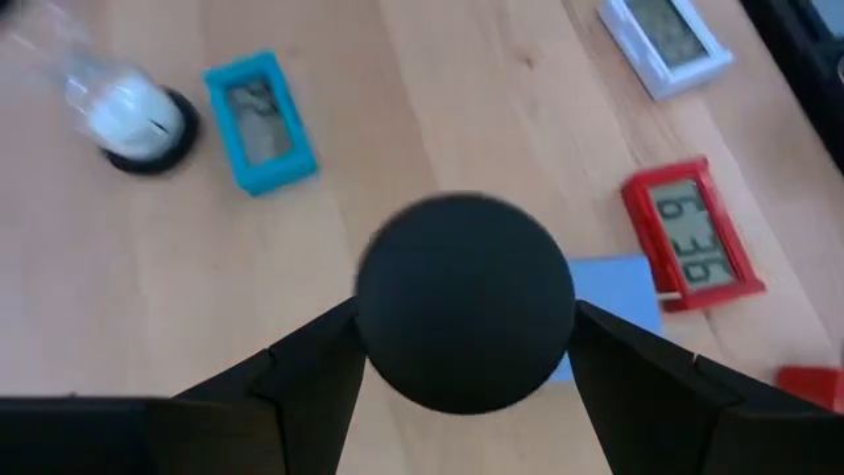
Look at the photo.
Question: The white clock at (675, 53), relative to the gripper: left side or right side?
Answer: The answer is right.

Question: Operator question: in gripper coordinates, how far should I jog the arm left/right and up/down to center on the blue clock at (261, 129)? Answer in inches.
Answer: The gripper should go 3.4in left and 1.5in up.

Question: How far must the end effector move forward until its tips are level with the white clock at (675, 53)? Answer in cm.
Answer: That'd be 12.8cm.

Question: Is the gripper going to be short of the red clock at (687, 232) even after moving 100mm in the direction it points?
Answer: Nope

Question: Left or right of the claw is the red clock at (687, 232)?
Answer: right

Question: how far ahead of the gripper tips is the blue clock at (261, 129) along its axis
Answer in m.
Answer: Roughly 0.105m ahead of the tips.

